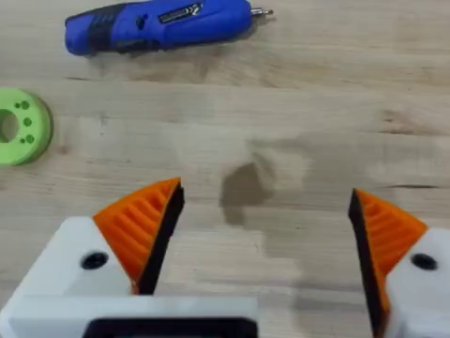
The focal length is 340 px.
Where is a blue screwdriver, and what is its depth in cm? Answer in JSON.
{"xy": [156, 24], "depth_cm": 35.9}
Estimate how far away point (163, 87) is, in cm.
40.1
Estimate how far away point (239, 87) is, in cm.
39.7
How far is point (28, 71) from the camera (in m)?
0.408
